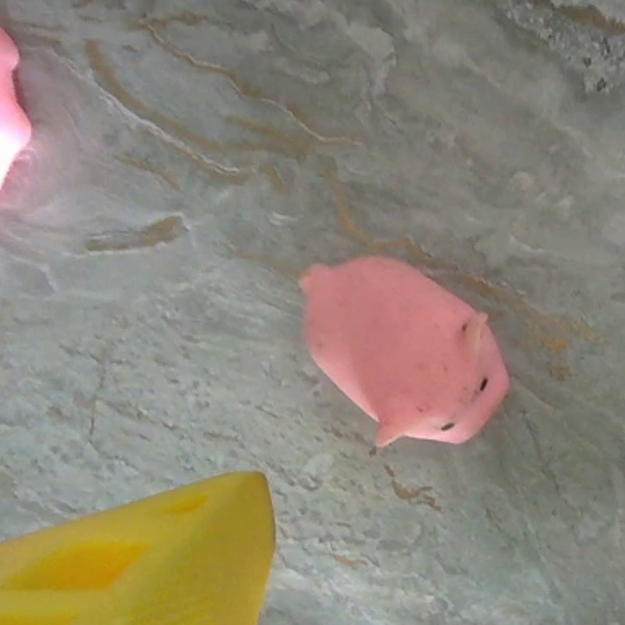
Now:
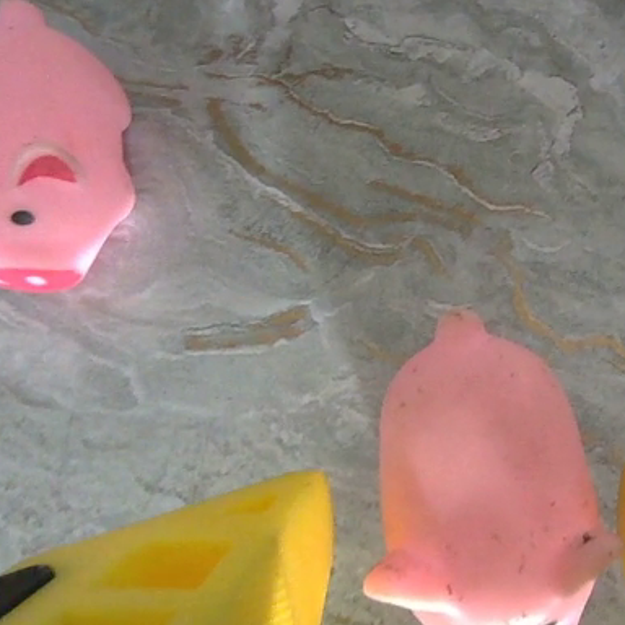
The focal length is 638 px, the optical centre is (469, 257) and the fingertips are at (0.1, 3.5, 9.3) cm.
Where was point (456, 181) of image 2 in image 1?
[294, 117]
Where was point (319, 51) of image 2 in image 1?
out of view
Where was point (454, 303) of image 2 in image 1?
[292, 215]
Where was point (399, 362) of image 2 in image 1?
[253, 259]
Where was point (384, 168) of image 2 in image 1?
[237, 105]
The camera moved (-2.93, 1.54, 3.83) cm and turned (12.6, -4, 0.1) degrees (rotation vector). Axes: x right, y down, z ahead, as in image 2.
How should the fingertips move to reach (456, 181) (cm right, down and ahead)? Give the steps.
Same point in image 1: (294, 117)
Lens distortion: small
Without the rotation = (294, 117) rotated by (-12.6, 4, -0.1) degrees = (345, 261)
Shift in x = 345 - 456 = -111 px
Pixels from centre = 345 - 469 = -124 px
Depth = (focal length · move right - pixels from centre · move ahead) / shift = (638 · (-2.93) - (-124) · 3.83) / (-111) = (-1869.34 - (-474.92)) / (-111) = -1394.42 / (-111) = 12.6 cm
Right of the camera = (x - centre x) · depth / focal length = (456 - 469) · 12.6 / 638 = -0.3 cm
Down from the camera = (y - centre y) · depth / focal length = (181 - 257) · 12.6 / 638 = -1.5 cm
Offset = (right, down, depth) - fingertips = (-0.3, -1.5, 12.6) - (0.1, 3.5, 9.3) = (-0.4, -5.0, 3.3) cm
Would the fingertips close on that exact spot? no
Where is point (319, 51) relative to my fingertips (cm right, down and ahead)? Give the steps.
Same point in image 1: out of view, so can't triangulate
Estimated depth ≈ 13.3 cm
Right of the camera = (x - centre x) · depth / focal length = (319 - 469) · 13.3 / 638 = -3.1 cm
Down from the camera = (y - centre y) · depth / focal length = (51 - 257) · 13.3 / 638 = -4.3 cm
Offset = (right, down, depth) - fingertips = (-3.1, -4.3, 13.3) - (0.1, 3.5, 9.3) = (-3.2, -7.8, 4.0) cm
Would the fingertips close on that exact spot? no
